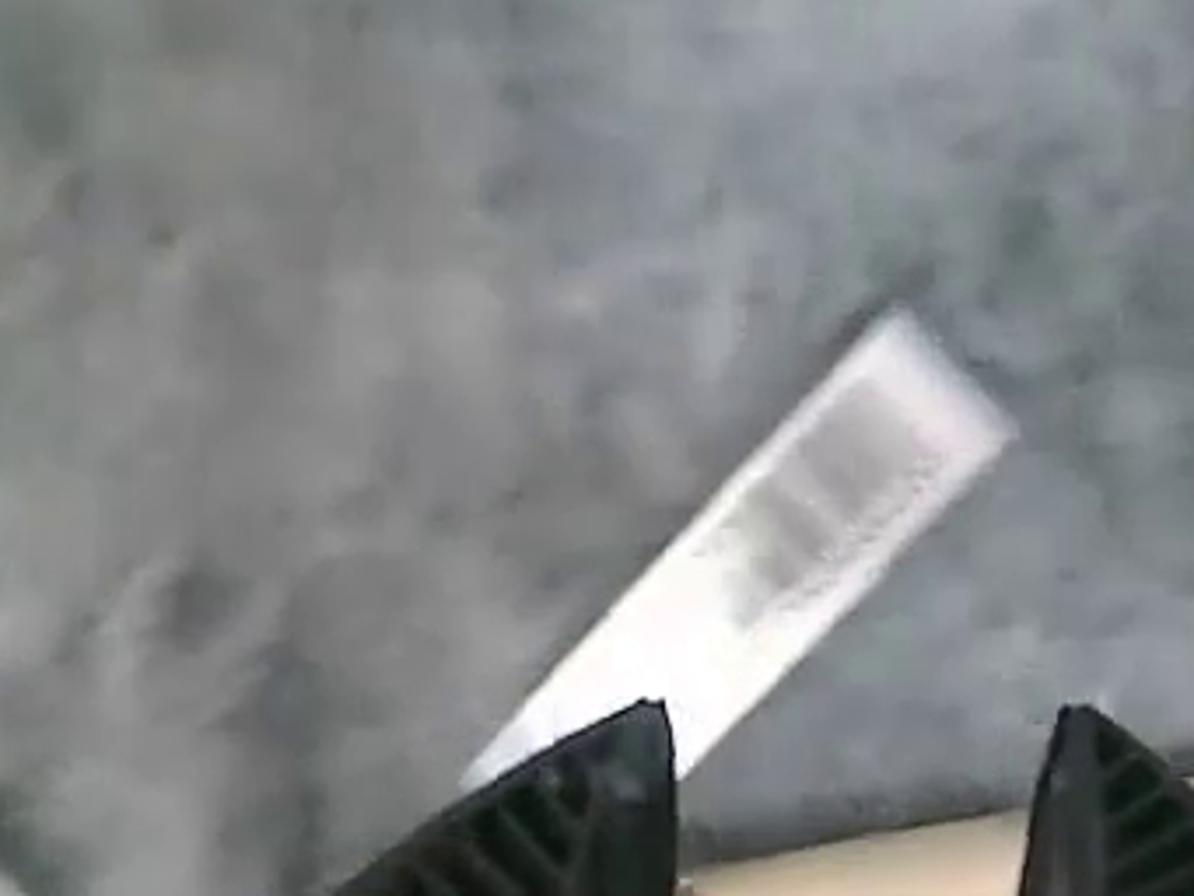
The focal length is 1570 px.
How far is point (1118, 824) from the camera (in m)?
0.11
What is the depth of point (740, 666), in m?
0.16
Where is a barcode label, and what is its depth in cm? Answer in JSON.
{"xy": [891, 439], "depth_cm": 15.5}
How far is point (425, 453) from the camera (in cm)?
16.3
